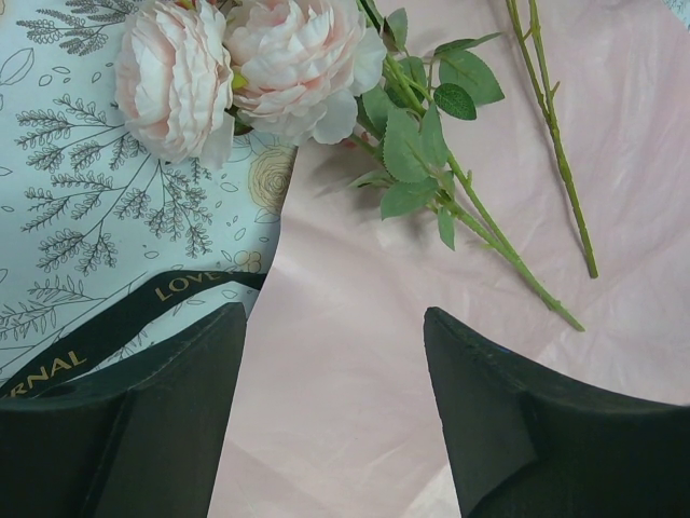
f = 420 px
Input: The black ribbon or the leafy flower stem at [544, 94]: which one is nearer the fingertips? Reply in plain English.
Output: The black ribbon.
